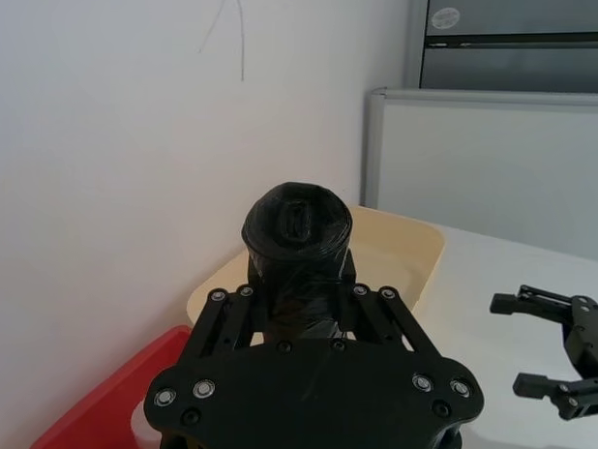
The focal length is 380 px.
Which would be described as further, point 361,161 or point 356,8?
point 361,161

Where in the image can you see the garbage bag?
(296, 237)

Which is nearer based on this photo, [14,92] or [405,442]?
[405,442]

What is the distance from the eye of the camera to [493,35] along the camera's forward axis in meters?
1.04

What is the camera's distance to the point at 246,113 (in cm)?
47.6

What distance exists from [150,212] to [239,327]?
0.28m

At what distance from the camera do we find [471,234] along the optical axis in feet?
2.44

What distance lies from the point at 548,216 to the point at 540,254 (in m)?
0.14

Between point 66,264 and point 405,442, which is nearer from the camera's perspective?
point 405,442

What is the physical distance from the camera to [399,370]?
0.391ft

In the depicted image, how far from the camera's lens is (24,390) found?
1.060ft

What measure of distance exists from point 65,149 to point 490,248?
0.68 m

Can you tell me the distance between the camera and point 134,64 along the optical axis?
33.1 cm

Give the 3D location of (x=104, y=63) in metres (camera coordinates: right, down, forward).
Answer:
(-0.160, -0.132, 0.307)

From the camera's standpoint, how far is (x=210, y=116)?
0.42m

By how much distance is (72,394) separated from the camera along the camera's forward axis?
362 millimetres

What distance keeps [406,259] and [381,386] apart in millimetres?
549

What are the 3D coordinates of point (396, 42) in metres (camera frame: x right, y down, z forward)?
(0.231, -0.434, 0.894)
